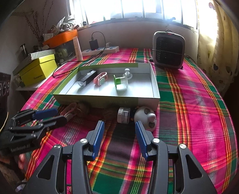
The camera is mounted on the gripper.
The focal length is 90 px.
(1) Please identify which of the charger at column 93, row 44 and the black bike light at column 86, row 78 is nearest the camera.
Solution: That's the black bike light.
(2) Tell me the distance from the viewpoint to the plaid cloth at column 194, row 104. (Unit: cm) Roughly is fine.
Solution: Roughly 16 cm.
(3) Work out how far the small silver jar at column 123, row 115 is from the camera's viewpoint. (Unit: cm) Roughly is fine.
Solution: I'd estimate 14 cm.
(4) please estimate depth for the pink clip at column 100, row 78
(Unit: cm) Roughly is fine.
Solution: I'd estimate 24 cm.
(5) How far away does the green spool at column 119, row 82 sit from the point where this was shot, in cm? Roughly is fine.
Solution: It's 21 cm away.
